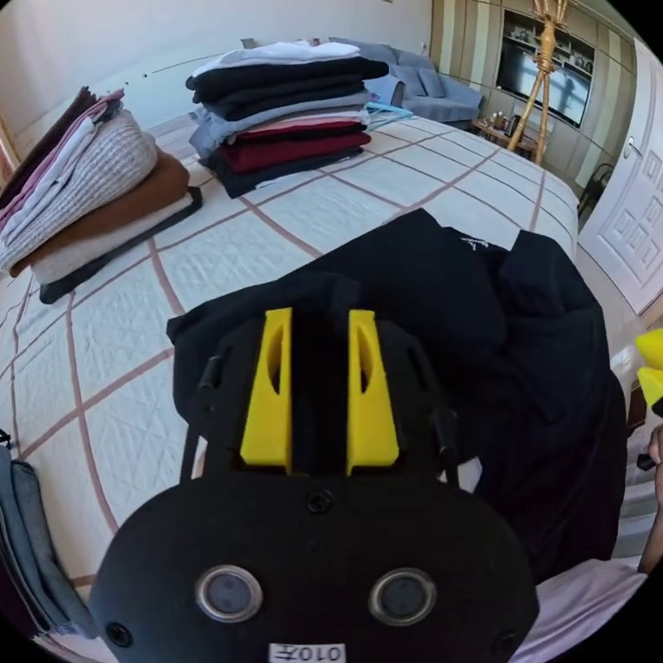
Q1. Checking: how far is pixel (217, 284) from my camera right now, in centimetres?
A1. The camera is 30.0 cm from pixel (217, 284).

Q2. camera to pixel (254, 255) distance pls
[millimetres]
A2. 328 mm, roughly.

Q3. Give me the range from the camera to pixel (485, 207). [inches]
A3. Looks like 16.2 in.

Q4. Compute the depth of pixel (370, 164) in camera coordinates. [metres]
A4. Maybe 0.487 m.

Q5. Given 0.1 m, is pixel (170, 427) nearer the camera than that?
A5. no

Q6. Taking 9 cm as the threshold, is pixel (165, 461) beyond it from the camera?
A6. yes

